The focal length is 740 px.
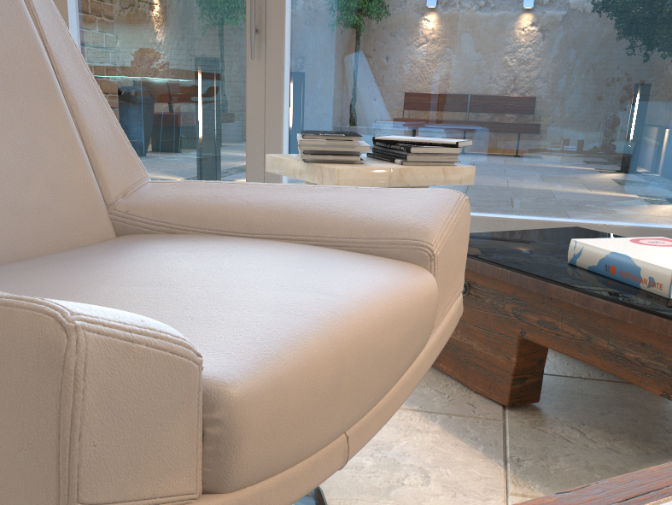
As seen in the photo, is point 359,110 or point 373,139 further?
point 359,110

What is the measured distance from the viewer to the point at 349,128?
11.1ft

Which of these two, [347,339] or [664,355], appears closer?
[347,339]

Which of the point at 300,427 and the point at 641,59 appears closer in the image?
the point at 300,427

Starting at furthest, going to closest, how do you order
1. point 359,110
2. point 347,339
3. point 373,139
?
point 359,110 > point 373,139 > point 347,339

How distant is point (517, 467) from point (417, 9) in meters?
2.29

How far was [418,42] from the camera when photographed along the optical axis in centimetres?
327

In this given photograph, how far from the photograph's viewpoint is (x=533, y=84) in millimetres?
3213

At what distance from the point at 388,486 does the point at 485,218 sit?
2.09 meters

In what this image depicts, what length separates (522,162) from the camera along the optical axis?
3.27 m

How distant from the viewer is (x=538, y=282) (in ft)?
5.24

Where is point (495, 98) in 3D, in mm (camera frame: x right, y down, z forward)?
(664, -629, 3251)

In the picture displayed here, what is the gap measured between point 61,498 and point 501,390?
4.37 feet

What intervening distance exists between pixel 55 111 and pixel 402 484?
0.94 m

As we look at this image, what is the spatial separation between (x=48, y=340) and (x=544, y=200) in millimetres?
2954

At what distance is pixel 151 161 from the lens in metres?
3.61

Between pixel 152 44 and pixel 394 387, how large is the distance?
9.05 ft

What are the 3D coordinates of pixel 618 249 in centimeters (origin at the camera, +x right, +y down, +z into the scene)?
(60, 0, 162)

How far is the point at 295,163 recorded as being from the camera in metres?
2.37

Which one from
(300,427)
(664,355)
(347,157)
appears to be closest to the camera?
(300,427)

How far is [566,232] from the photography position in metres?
2.17

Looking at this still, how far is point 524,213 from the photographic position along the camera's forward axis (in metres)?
3.31

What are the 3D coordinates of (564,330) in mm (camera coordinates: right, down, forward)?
(483, 165, 1579)
